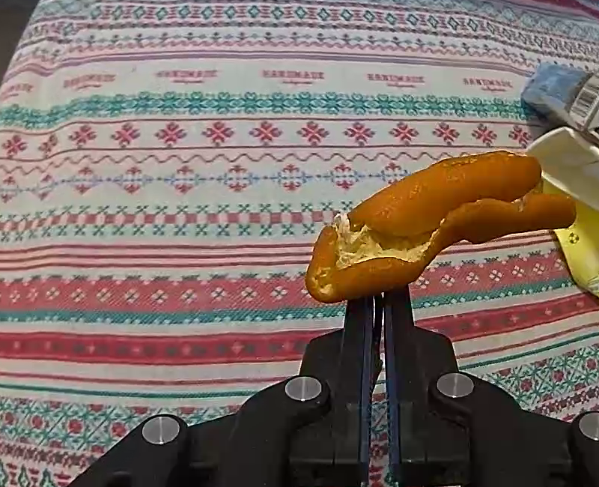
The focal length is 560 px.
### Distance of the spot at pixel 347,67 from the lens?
approx. 315 mm

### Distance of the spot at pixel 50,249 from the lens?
approx. 233 mm

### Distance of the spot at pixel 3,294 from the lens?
approx. 221 mm

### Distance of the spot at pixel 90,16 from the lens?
approx. 324 mm

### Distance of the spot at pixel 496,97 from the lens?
approx. 319 mm

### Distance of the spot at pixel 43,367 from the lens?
approx. 202 mm

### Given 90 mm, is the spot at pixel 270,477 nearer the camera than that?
yes

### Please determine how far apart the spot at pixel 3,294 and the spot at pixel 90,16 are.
approx. 230 mm

